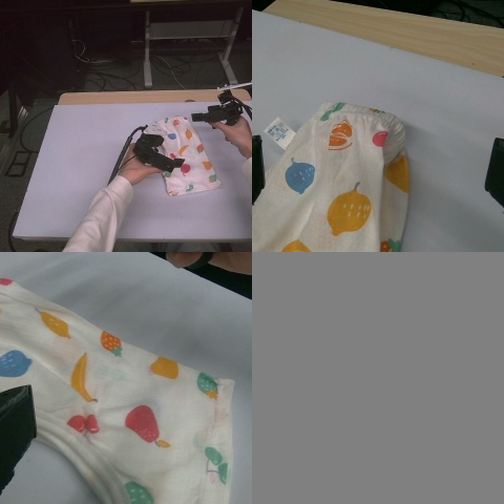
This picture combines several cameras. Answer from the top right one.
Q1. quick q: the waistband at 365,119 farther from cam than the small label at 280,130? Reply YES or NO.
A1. NO.

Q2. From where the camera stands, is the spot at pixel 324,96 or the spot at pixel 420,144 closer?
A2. The spot at pixel 420,144.

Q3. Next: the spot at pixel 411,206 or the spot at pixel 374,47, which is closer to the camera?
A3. The spot at pixel 411,206.

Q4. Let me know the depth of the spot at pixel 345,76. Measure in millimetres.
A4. Around 288 mm.

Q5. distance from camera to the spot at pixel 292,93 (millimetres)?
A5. Around 291 mm.

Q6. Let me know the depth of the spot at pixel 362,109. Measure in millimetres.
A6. Around 194 mm.

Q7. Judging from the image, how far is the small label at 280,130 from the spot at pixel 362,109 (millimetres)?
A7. Around 97 mm.

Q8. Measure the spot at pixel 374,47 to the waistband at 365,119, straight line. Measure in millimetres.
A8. Around 162 mm.

